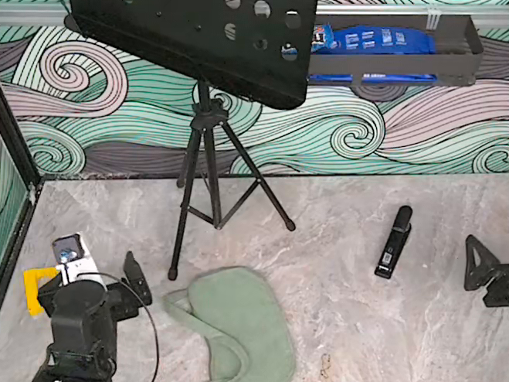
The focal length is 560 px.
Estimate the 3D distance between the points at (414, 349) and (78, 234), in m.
0.588
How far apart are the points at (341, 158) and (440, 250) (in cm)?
30.2
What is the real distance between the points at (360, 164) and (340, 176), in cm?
5.3
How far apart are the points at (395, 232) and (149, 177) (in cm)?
55.4
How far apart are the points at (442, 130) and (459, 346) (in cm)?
46.0
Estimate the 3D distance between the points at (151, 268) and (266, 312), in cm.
25.2
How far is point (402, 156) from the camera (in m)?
1.226
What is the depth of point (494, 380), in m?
0.928
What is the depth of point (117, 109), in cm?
114.7
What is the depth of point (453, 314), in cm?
101.0
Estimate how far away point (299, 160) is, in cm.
125.6
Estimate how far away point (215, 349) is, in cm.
94.8
